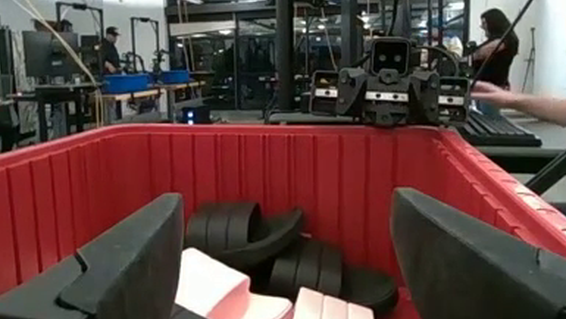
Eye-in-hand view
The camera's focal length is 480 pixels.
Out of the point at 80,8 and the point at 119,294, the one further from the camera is the point at 80,8.
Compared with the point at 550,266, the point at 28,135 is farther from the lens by 5.11 meters.
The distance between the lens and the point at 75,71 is 4.10 meters.
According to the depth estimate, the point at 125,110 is 4.94 meters from the camera.
